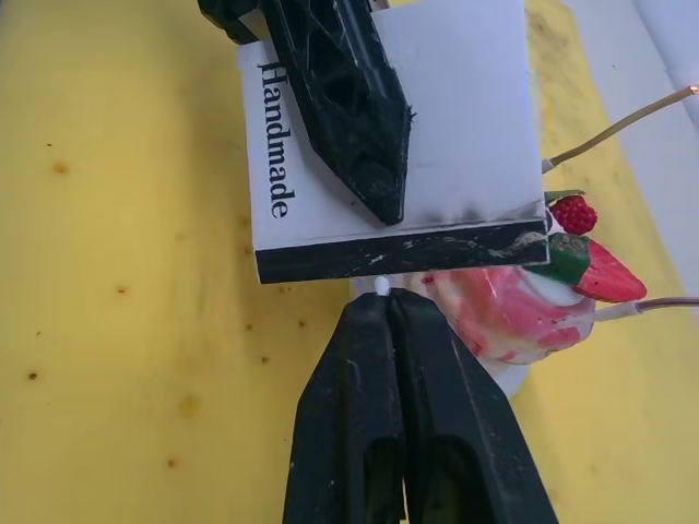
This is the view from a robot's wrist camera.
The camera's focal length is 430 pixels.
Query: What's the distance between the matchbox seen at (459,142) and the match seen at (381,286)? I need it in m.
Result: Around 0.042 m
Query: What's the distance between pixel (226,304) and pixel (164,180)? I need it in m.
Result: Around 0.063 m
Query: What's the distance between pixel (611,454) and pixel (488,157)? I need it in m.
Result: Around 0.240 m
